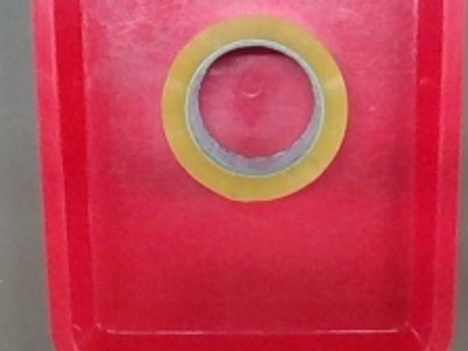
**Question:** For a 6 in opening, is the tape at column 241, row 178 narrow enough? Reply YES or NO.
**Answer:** YES.

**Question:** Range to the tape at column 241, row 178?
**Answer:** It's roughly 19.2 in from the lens.

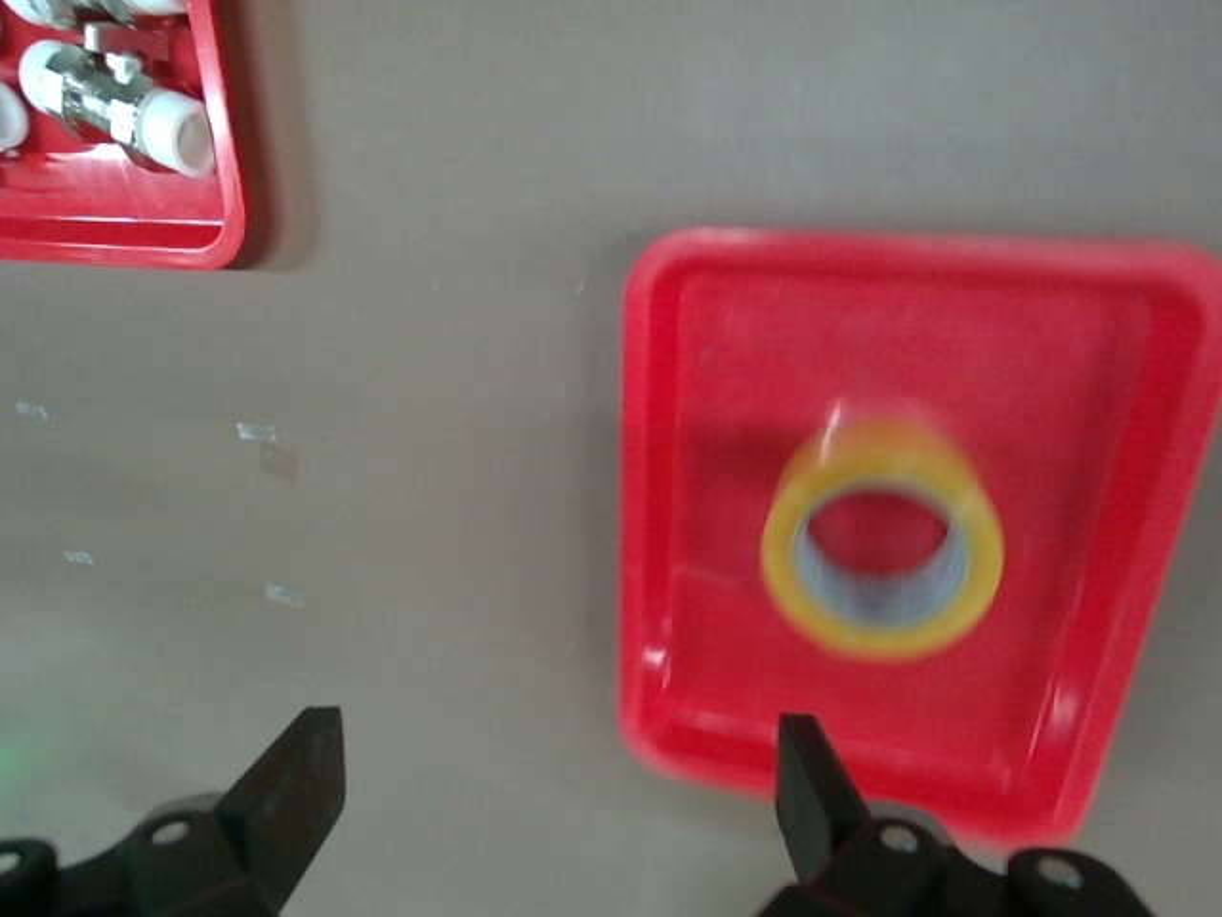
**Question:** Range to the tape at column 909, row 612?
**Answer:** It's roughly 14.7 in from the lens.

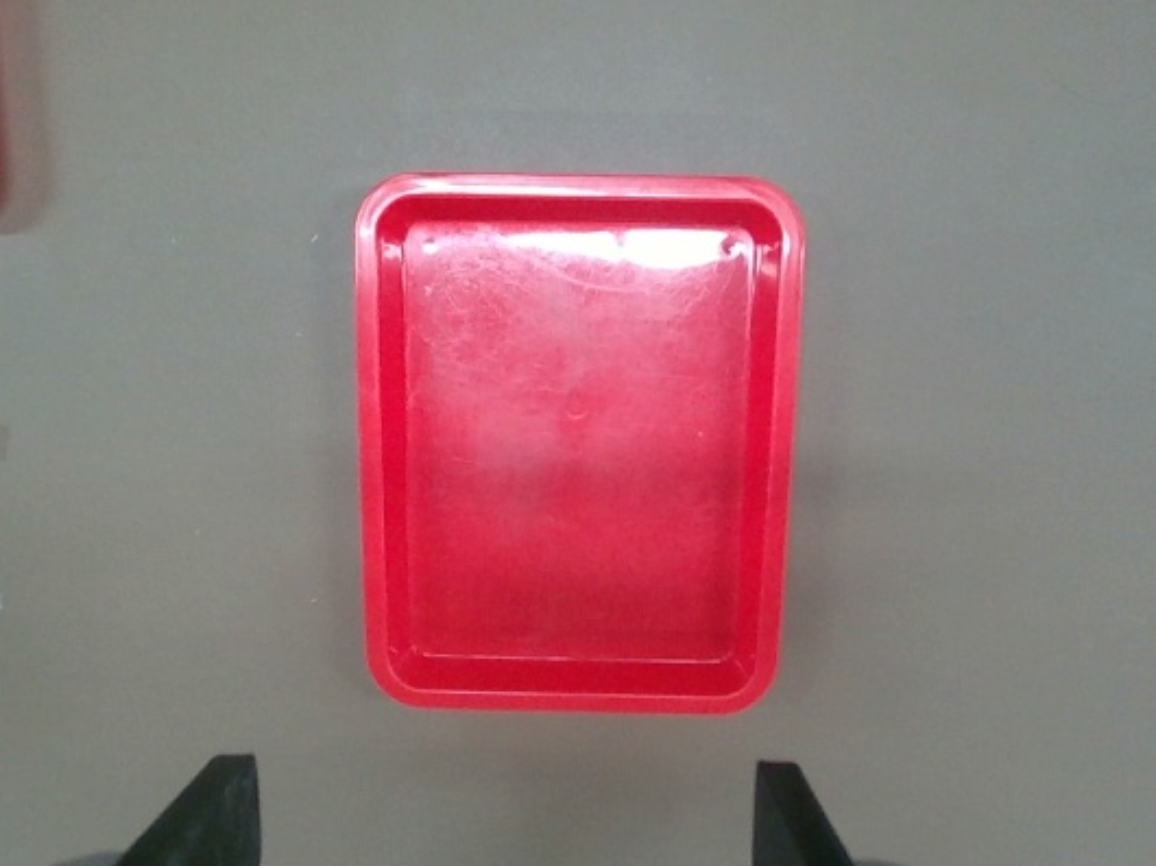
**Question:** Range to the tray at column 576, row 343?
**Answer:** It's roughly 20.8 in from the lens.

